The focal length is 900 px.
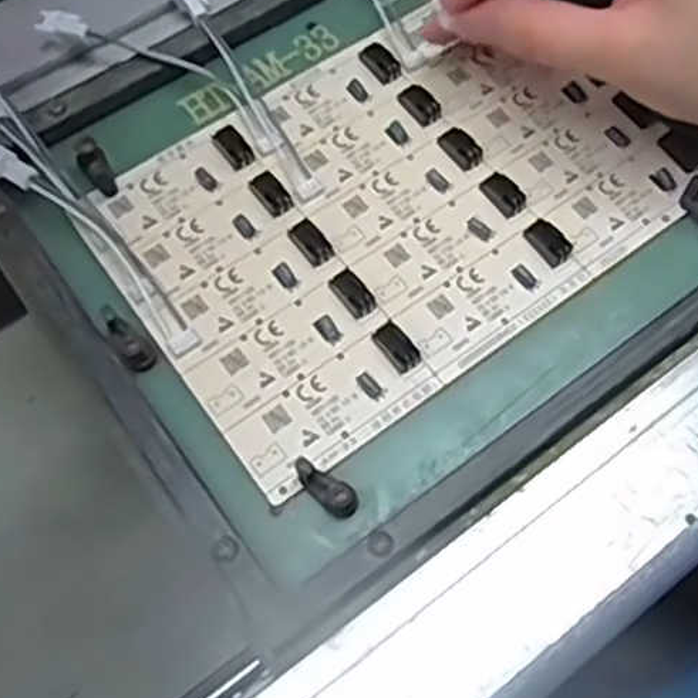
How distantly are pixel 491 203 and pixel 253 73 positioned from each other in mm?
103

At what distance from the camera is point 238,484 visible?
27.7cm

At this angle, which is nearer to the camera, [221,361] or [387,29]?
[221,361]

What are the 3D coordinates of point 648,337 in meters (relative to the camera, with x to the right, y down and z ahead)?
(0.097, -0.004, 0.282)

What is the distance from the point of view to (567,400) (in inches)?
10.84

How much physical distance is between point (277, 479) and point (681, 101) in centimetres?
17.3

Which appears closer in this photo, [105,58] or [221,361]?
[221,361]

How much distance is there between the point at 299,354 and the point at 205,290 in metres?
0.039

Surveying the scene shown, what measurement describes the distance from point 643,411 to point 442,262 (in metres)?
0.083

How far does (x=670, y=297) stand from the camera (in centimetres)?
29.4

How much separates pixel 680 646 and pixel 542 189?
1.342ft

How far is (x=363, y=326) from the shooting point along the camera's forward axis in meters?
0.295

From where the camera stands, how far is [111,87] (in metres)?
0.323

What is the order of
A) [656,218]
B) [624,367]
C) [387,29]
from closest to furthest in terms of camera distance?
[624,367] < [656,218] < [387,29]

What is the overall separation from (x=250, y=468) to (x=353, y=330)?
0.055 m

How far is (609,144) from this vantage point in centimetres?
31.9

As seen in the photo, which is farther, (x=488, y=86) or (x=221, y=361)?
(x=488, y=86)

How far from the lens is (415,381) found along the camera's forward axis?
11.30 inches

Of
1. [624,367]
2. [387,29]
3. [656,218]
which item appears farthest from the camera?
[387,29]

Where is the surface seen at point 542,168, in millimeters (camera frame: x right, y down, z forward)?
(70, -65, 317)

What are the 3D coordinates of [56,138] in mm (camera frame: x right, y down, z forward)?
(-100, -72, 317)

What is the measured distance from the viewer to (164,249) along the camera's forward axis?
309 millimetres

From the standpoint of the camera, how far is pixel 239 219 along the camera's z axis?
1.023 ft
